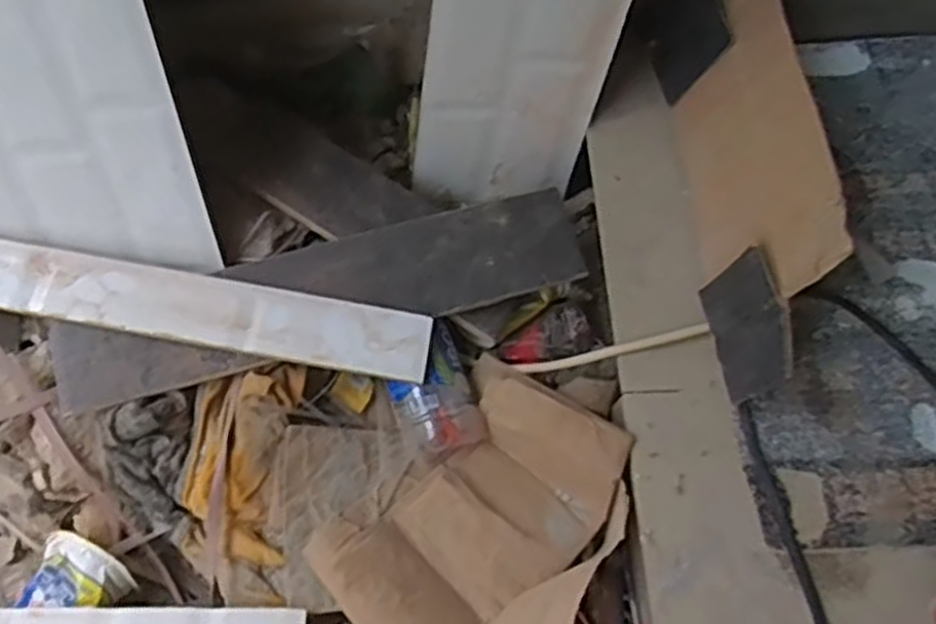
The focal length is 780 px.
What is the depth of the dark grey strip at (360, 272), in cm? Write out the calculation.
Opposite edges: (53, 367), (576, 227)
Actual size ≈ 40.2 cm
Apparent size = √((576 - 53)² + (367 - 227)²) = 541 px
Distance from the camera = focal length · actual size / apparent size = 780 · 40.2 / 541 = 58.0 cm
